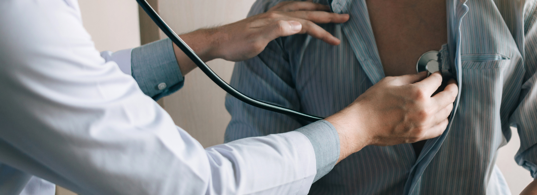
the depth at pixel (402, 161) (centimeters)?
73.1 centimeters
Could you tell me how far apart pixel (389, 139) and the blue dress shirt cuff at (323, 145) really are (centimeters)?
14.8 centimeters
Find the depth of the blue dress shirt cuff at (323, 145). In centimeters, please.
51.3 centimeters
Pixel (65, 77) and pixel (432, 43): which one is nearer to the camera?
pixel (65, 77)
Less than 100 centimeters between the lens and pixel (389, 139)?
yes
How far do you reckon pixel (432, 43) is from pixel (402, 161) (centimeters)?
28.2 centimeters
